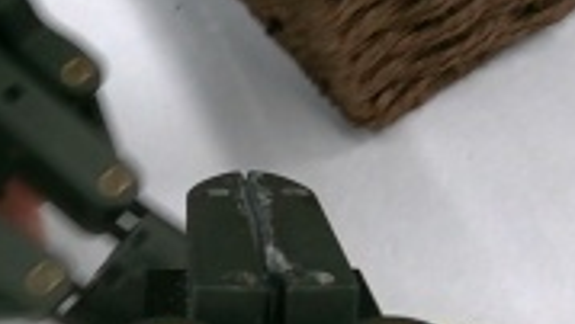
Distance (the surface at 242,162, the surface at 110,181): 11.3 cm
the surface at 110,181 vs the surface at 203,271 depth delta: 4.1 cm
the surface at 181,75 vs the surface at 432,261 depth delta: 6.2 cm
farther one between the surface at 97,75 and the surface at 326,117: The surface at 326,117
